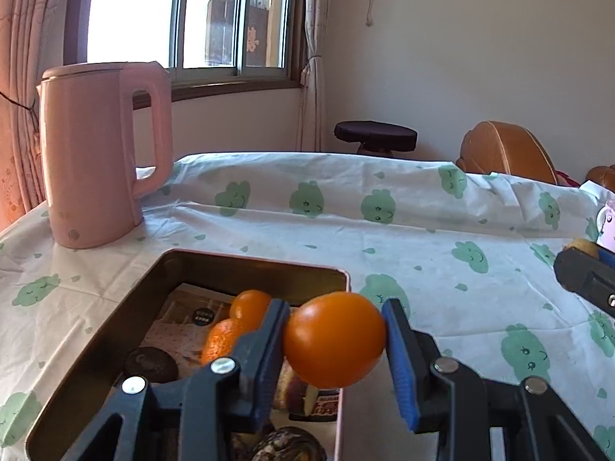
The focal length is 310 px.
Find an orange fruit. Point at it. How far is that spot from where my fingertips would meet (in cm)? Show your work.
Where the fingertips would meet: at (334, 309), depth ≈ 13.1 cm
Orange fruit: at (333, 338), depth ≈ 9.5 cm
Ahead = object depth − fingertip depth = 9.5 − 13.1 = -3.6 cm
Right of the fingertips ≈ 0.0 cm
Down from the fingertips ≈ 0.0 cm
Straight-line distance = √(ahead² + right² + down²) = √((-3.6)² + 0.0² + 0.0²) = 3.6 cm
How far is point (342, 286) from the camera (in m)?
0.218
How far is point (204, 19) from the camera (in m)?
1.220
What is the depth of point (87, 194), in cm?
26.3
